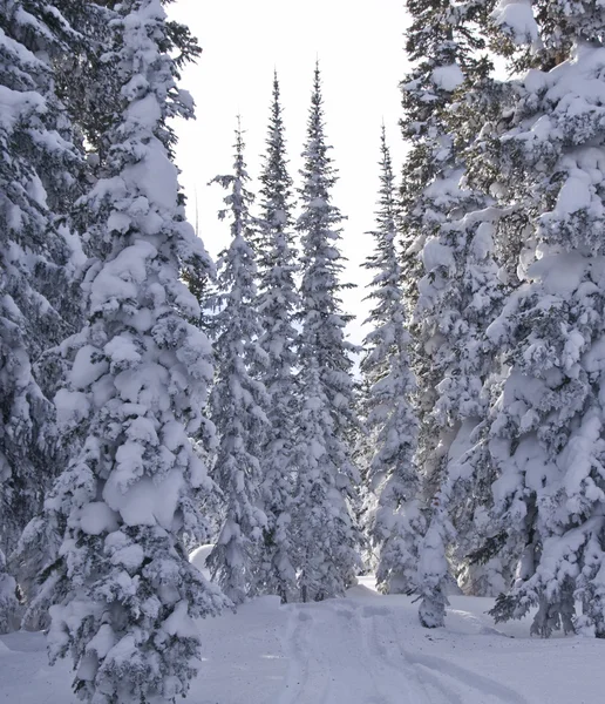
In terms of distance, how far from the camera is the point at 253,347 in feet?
80.4

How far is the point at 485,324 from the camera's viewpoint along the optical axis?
15586 mm

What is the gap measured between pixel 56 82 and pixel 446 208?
504 inches

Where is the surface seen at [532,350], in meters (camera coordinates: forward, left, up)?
(11.91, -4.14, 0.03)

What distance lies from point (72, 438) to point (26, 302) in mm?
3966

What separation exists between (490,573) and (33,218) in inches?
683

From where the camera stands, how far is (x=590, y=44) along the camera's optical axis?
42.8 feet

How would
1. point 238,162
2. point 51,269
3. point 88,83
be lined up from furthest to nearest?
1. point 238,162
2. point 88,83
3. point 51,269

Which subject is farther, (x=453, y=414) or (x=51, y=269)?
(x=453, y=414)

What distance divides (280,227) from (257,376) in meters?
6.68

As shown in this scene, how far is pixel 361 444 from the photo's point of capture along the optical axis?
131 ft

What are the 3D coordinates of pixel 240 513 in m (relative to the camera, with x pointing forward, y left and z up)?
(22.84, 2.12, -5.55)

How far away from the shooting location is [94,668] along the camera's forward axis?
28.7 feet

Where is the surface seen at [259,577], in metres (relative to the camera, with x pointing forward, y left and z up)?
(26.92, 1.74, -9.15)

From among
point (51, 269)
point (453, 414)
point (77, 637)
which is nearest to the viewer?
point (77, 637)

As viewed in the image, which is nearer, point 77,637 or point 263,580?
point 77,637

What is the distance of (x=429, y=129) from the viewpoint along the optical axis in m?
23.9

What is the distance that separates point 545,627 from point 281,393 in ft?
54.5

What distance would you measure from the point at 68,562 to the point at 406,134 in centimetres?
2065

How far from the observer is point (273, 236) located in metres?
28.9

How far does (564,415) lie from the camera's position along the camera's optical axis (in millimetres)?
12250

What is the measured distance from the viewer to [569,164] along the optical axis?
12562 millimetres

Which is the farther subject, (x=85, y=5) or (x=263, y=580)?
(x=263, y=580)
